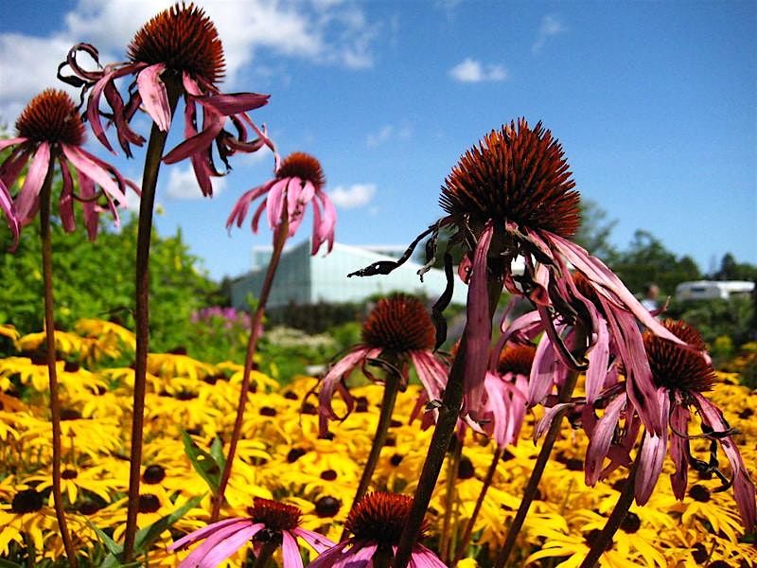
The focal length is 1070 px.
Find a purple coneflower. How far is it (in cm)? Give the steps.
Location: (539, 230)
Edge pixels: (477, 148), (653, 432)
Apparent size = √((653 − 477)² + (432 − 148)²) = 334 px
Real size ≈ 9.4 cm
Distance = focal length × real size ÷ apparent size = 1070 × 9.4 ÷ 334 = 30.1 cm
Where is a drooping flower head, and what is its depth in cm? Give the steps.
Location: (676, 403)
Edge pixels: (649, 331), (748, 528)
Apparent size = √((748 − 649)² + (528 − 331)²) = 220 px
Real size ≈ 7.4 cm
Distance = focal length × real size ÷ apparent size = 1070 × 7.4 ÷ 220 = 36.0 cm
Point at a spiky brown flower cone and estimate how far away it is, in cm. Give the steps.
Location: (515, 182)
Edge pixels: (451, 172), (577, 192)
Apparent size = √((577 − 451)² + (192 − 172)²) = 128 px
Real size ≈ 3.7 cm
Distance = focal length × real size ÷ apparent size = 1070 × 3.7 ÷ 128 = 30.9 cm
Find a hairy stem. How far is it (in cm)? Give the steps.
Location: (247, 366)
Edge pixels: (213, 520), (281, 221)
Apparent size = √((281 − 213)² + (520 − 221)²) = 307 px
Real size ≈ 13.5 cm
Distance = focal length × real size ÷ apparent size = 1070 × 13.5 ÷ 307 = 47.1 cm
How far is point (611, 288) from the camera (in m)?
0.277
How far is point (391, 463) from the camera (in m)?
0.584
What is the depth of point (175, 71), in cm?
37.4
